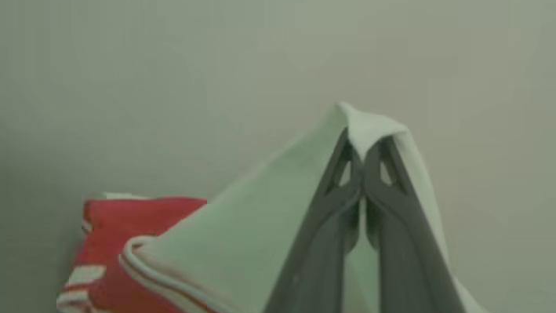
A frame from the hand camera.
- the spot at pixel (544, 115) z distance from camera: 423 millimeters.
- the spot at pixel (135, 110) camera range: 401 millimeters.
- the spot at pixel (510, 8) camera distance: 376 millimeters.
